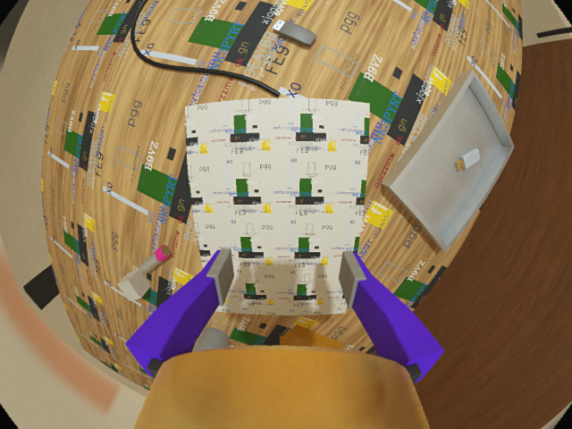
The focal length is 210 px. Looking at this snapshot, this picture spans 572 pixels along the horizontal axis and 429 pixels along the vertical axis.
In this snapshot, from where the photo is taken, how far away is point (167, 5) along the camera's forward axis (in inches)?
5.99

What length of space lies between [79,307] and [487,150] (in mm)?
944

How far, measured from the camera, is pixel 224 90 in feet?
0.660

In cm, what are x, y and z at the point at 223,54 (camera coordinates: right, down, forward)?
(-7.0, -18.1, 18.6)

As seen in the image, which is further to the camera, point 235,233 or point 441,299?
point 441,299

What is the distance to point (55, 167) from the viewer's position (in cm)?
22.2

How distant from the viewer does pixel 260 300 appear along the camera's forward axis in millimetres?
294

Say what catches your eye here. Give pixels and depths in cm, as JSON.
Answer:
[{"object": "tray", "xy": [438, 165], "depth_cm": 22.2}, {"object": "block", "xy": [307, 339], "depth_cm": 29.4}, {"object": "plug", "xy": [295, 33], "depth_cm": 17.0}, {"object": "battery", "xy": [155, 259], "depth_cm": 25.4}]

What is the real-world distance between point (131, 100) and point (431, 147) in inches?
15.28

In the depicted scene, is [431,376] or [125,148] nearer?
[125,148]

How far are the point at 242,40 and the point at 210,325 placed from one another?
42.0cm

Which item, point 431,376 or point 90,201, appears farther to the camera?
point 431,376

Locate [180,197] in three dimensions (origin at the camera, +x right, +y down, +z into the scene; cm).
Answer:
(-13.2, -2.1, 24.3)

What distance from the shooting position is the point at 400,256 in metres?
0.269

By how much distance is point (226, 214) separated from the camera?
0.819 ft

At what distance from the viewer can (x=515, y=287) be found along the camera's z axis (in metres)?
0.244

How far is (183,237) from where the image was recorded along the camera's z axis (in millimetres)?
261

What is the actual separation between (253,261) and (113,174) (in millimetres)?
240
